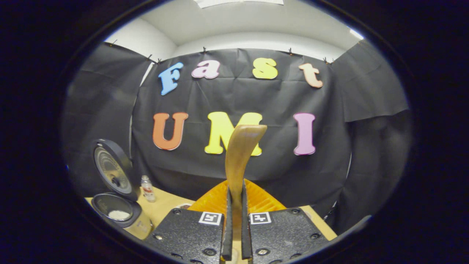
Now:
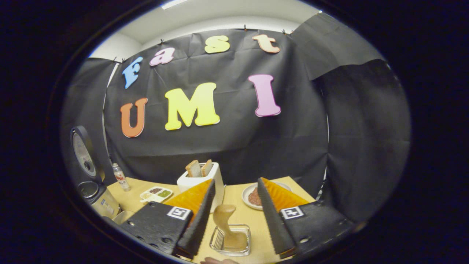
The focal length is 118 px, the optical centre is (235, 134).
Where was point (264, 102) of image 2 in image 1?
[303, 142]
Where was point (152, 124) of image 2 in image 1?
[189, 142]
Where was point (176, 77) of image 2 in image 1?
[221, 99]
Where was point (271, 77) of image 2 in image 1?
[313, 117]
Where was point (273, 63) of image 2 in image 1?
[316, 100]
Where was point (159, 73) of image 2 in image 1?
[203, 89]
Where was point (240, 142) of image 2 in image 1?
[275, 174]
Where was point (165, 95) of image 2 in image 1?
[208, 116]
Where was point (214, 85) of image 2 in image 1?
[260, 116]
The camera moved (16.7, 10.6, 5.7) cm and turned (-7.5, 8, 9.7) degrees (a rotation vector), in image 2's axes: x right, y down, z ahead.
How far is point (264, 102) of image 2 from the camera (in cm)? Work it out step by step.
Same point in image 1: (303, 142)
Lens distortion: too large to triangulate
Depth by eye ~ 68.5 cm
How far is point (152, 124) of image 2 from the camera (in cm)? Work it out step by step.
Same point in image 1: (189, 142)
Lens distortion: too large to triangulate
Depth by eye ~ 66.5 cm
